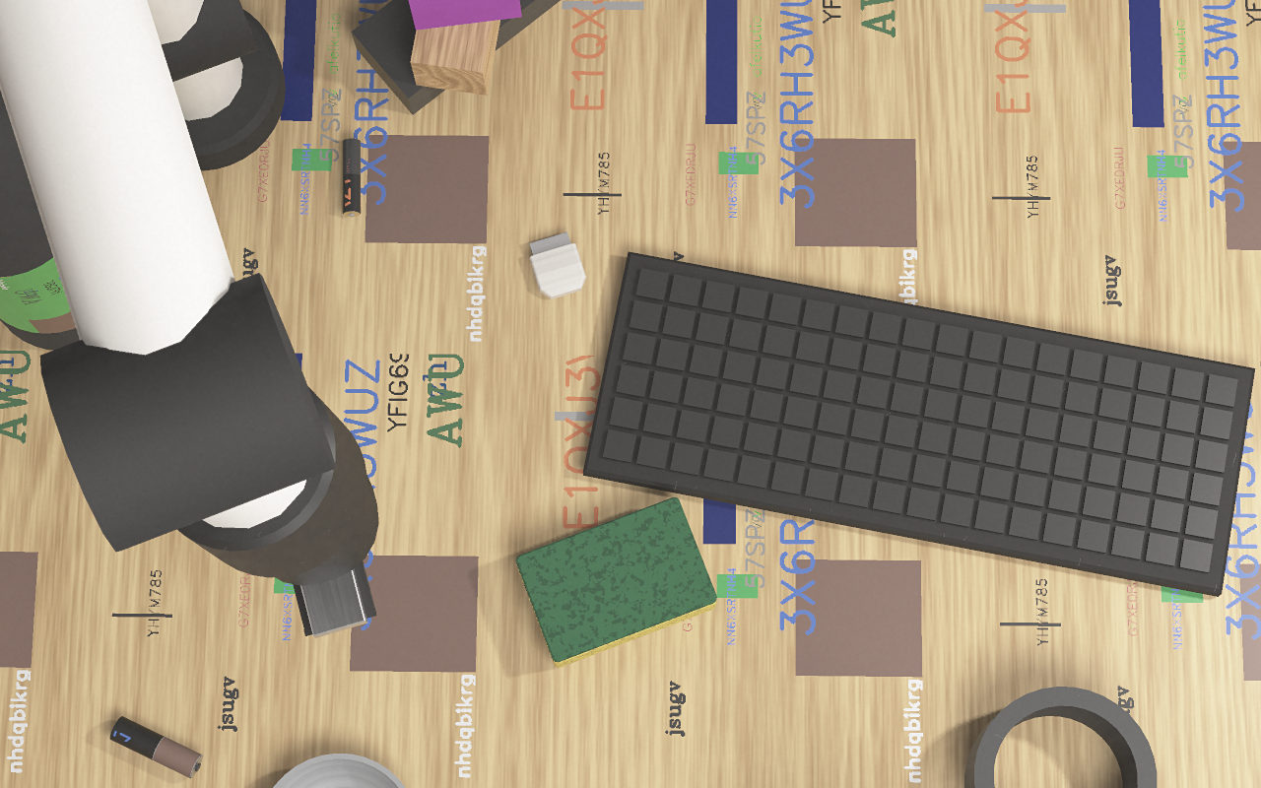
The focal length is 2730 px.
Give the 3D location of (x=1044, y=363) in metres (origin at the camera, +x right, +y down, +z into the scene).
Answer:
(0.231, -0.017, 1.525)

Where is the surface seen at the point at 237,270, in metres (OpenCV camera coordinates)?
(-0.224, -0.071, 1.561)

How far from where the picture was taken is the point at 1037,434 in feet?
4.973

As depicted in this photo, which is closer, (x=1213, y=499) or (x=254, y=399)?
(x=254, y=399)

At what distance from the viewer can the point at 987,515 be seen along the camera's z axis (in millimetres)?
1506

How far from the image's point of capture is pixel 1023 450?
1.514 m

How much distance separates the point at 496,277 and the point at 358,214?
0.087 m

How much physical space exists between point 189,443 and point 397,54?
0.684 metres

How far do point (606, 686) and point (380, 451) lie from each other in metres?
0.184

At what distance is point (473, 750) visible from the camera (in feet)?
4.910

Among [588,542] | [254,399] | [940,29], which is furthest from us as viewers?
[940,29]

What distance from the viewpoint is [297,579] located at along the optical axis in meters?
1.110

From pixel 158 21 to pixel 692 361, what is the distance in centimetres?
35.1

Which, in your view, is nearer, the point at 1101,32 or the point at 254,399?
the point at 254,399

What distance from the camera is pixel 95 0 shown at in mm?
914

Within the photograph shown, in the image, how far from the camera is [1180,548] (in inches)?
59.19

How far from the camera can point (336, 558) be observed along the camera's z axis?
1.094 meters
